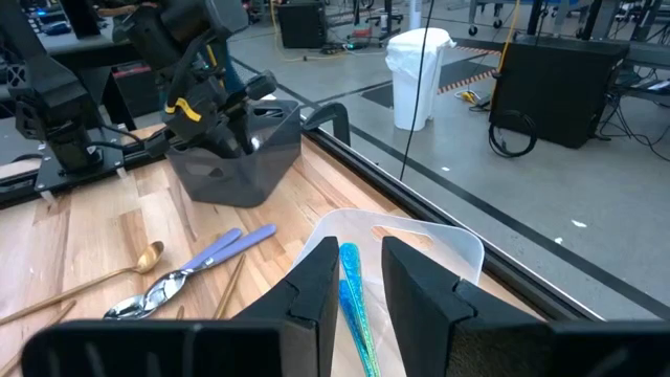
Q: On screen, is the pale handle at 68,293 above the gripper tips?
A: No.
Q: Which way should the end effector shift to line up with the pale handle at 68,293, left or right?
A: Left.
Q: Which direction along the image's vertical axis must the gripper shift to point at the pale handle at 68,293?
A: Down.
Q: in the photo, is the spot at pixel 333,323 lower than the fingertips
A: Yes.
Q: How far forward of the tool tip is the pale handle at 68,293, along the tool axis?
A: 20.5 centimeters.
